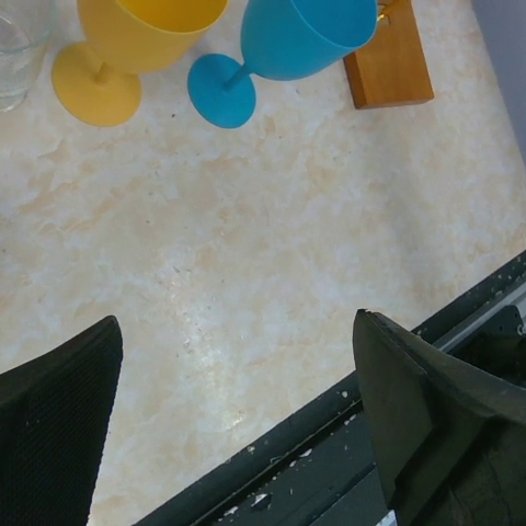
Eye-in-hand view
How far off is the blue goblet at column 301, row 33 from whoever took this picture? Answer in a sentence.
It's 12.4 in away.

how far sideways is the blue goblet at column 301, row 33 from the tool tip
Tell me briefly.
Probably 1.5 in right.

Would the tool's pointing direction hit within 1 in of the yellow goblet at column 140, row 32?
no

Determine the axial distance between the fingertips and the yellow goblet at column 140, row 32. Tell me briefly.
Close to 7.2 in.

